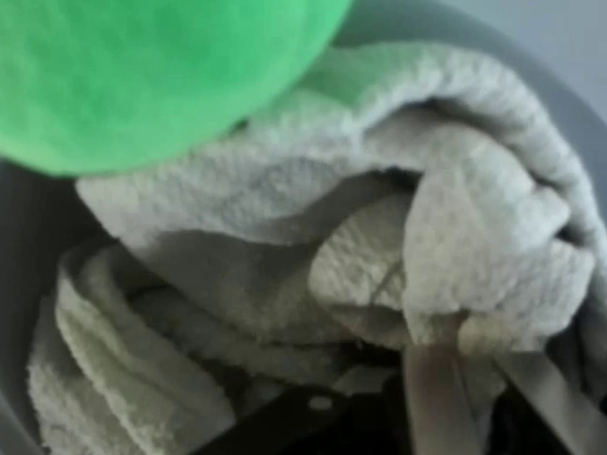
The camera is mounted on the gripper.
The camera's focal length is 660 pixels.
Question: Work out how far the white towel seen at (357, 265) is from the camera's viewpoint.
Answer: approx. 11.3 cm

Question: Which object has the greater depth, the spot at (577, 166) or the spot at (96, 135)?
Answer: the spot at (577, 166)

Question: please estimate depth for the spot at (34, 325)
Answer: approx. 14.6 cm

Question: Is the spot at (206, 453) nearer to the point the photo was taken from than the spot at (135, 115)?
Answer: nope

